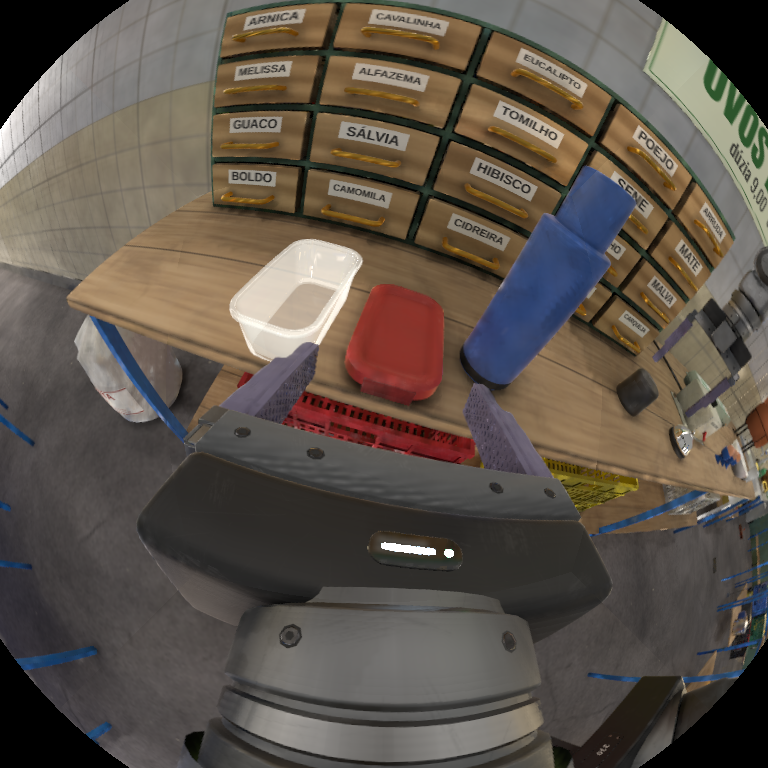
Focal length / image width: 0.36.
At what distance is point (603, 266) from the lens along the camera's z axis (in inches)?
6.39

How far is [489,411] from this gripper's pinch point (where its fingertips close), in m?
0.07

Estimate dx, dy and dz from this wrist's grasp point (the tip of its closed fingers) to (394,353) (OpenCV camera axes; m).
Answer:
(0.004, -0.028, 0.092)

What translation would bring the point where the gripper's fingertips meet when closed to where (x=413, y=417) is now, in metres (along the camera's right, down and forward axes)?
(0.023, 0.037, 0.092)

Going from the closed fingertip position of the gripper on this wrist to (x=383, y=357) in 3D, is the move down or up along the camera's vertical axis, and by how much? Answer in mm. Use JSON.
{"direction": "up", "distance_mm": 23}

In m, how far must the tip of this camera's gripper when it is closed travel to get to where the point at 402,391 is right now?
0.07

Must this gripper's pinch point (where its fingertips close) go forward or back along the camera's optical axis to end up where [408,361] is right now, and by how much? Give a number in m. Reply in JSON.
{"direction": "forward", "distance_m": 0.090}

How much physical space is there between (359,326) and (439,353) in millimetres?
89

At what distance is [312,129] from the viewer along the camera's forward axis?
314mm

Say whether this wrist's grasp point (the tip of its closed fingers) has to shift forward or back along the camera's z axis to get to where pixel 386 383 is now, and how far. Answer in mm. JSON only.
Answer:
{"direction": "forward", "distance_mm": 65}

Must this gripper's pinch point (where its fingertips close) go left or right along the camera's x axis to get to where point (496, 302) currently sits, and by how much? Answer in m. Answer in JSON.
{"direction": "right", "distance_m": 0.105}

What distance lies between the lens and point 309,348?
0.546 feet

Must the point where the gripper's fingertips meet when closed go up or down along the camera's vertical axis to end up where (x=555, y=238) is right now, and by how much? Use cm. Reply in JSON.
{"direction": "up", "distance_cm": 11.3}

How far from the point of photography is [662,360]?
0.63 metres

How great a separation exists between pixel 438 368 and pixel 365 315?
0.10 m

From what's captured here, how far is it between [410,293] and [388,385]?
15.8cm

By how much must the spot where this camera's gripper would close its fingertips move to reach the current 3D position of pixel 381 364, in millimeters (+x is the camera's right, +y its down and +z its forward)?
(-9, -16, 78)

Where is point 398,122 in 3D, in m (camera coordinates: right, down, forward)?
(0.022, -0.405, 0.294)

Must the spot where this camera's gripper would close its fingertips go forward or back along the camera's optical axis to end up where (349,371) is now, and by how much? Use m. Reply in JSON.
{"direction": "forward", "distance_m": 0.075}

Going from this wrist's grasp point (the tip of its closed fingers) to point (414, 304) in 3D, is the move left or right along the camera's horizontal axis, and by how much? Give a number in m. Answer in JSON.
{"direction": "right", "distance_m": 0.032}
